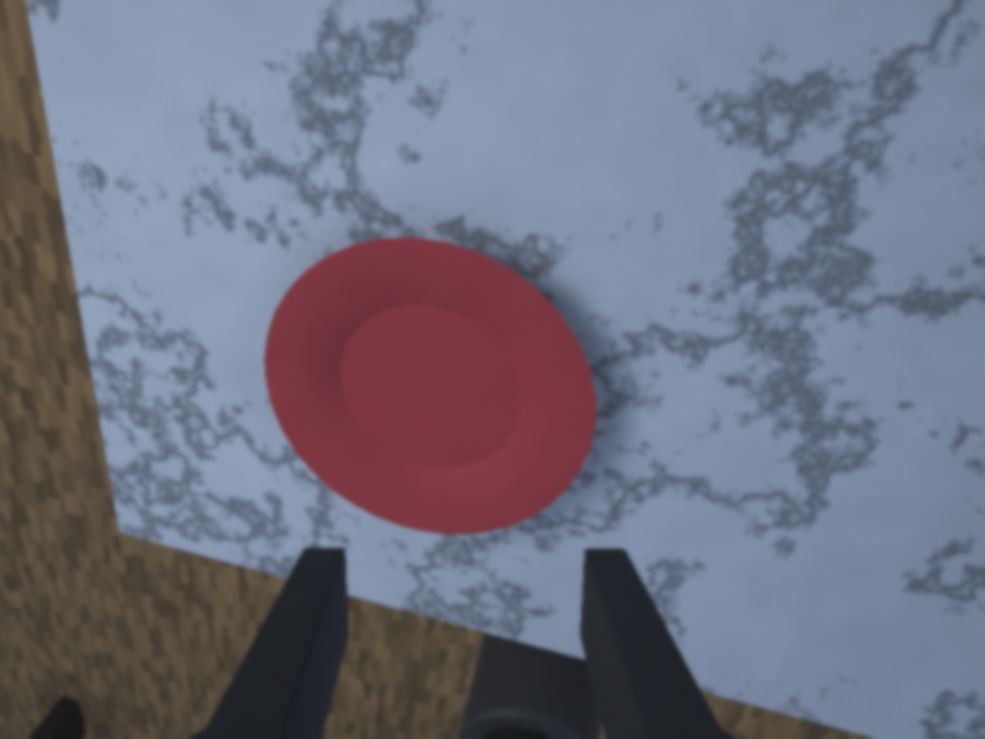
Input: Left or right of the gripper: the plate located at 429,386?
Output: Confirmed: left.
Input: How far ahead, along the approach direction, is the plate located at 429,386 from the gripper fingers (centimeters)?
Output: Around 22.3 cm forward.
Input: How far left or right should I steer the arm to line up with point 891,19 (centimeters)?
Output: 14.3 cm to the right, roughly.
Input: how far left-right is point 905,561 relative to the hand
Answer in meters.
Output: I'd say 0.209 m to the right.
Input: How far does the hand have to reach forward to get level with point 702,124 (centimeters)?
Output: 17.1 cm.
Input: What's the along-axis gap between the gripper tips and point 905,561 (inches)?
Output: Approximately 7.7 in.
